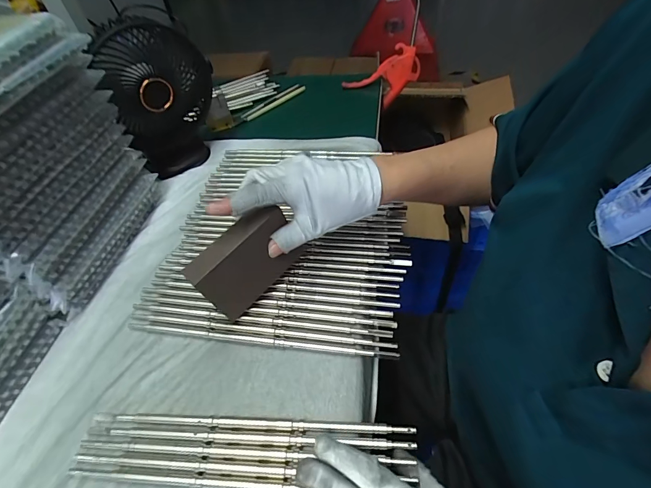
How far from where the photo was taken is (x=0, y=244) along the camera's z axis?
29.2cm

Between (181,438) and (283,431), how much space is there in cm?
8.4

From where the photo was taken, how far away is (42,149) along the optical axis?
0.311 meters

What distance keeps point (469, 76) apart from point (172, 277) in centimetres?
210.7

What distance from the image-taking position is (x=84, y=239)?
369mm

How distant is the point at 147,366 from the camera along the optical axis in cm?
32.7

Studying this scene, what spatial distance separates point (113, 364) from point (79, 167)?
197 millimetres

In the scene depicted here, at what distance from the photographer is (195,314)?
1.154ft

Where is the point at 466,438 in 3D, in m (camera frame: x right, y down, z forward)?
(0.130, 0.181, 0.326)

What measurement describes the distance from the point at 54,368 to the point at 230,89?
488 mm

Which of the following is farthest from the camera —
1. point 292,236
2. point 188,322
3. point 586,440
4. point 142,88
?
point 142,88

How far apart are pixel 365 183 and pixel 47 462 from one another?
0.346 meters

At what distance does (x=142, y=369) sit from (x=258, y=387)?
11.6cm

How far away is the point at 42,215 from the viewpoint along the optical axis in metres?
0.321

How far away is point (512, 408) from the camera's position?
0.223 m

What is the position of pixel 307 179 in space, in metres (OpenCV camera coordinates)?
(-0.015, -0.054, 0.295)

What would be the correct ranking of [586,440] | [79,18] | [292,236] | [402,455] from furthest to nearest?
1. [79,18]
2. [292,236]
3. [402,455]
4. [586,440]

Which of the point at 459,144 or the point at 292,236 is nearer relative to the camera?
the point at 292,236

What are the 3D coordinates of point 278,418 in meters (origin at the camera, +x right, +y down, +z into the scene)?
(-0.038, 0.141, 0.284)

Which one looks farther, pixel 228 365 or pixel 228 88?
pixel 228 88

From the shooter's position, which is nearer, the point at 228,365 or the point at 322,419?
the point at 322,419

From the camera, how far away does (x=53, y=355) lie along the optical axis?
1.141ft

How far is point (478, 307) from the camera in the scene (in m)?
0.253
